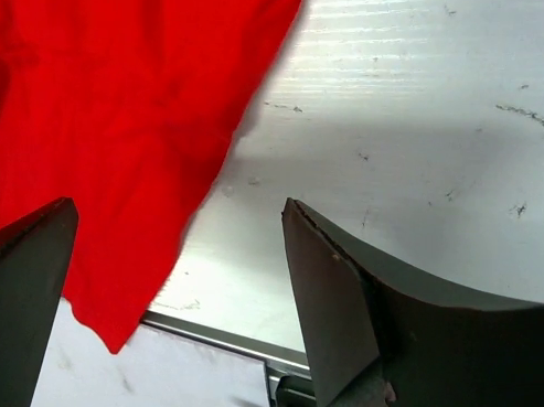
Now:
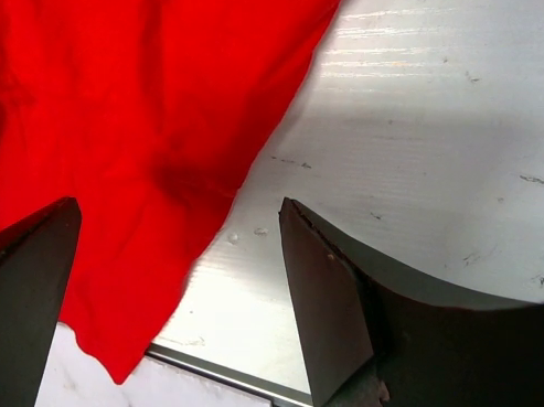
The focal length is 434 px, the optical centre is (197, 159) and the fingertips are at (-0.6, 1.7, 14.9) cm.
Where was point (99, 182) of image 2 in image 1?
[99, 141]
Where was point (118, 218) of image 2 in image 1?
[116, 178]
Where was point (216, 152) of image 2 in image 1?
[212, 98]
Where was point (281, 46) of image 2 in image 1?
out of view
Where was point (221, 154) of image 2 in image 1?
[217, 100]
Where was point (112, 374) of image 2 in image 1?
[107, 344]
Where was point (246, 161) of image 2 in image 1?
[241, 102]
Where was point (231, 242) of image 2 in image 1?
[226, 195]
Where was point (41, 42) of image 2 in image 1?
out of view
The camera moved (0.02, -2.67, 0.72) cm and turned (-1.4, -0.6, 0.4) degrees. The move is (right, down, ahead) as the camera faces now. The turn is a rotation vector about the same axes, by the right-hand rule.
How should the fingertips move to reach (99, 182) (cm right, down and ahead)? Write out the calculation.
Same point in image 1: (99, 141)
Lens distortion: small
Corrected for the turn = (99, 141) rotated by (1.4, 0.6, -0.4) degrees = (103, 131)
Disparity in y = 131 − 182 = -51 px
Pixels from centre = 131 − 159 = -28 px
Depth = (focal length × move down − pixels from centre × move ahead) / disparity = (434 × (-2.67) − (-28) × 0.72) / (-51) = (-1158.78 − (-20.16)) / (-51) = -1138.62 / (-51) = 22.3 cm
Right of the camera = (x − centre x) × depth / focal length = (99 − 197) × 22.3 / 434 = -5.0 cm
Down from the camera = (y − centre y) × depth / focal length = (182 − 159) × 22.3 / 434 = 1.2 cm
From the fingertips = (right, down, depth) − fingertips = (-5.0, 1.2, 22.3) − (-0.6, 1.7, 14.9) = (-4.4, -0.5, 7.4) cm
Is that point where the fingertips would close? no
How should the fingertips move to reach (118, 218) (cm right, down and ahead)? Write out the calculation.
Same point in image 1: (116, 178)
Lens distortion: small
Corrected for the turn = (116, 178) rotated by (1.4, 0.6, -0.4) degrees = (121, 168)
Disparity in y = 168 − 218 = -50 px
Pixels from centre = 168 − 159 = 9 px
Depth = (focal length × move down − pixels from centre × move ahead) / disparity = (434 × (-2.67) − 9 × 0.72) / (-50) = (-1158.78 − 6.48) / (-50) = -1165.26 / (-50) = 23.3 cm
Right of the camera = (x − centre x) × depth / focal length = (118 − 197) × 23.3 / 434 = -4.2 cm
Down from the camera = (y − centre y) × depth / focal length = (218 − 159) × 23.3 / 434 = 3.2 cm
From the fingertips = (right, down, depth) − fingertips = (-4.2, 3.2, 23.3) − (-0.6, 1.7, 14.9) = (-3.6, 1.5, 8.4) cm
Is that point where the fingertips would close? no
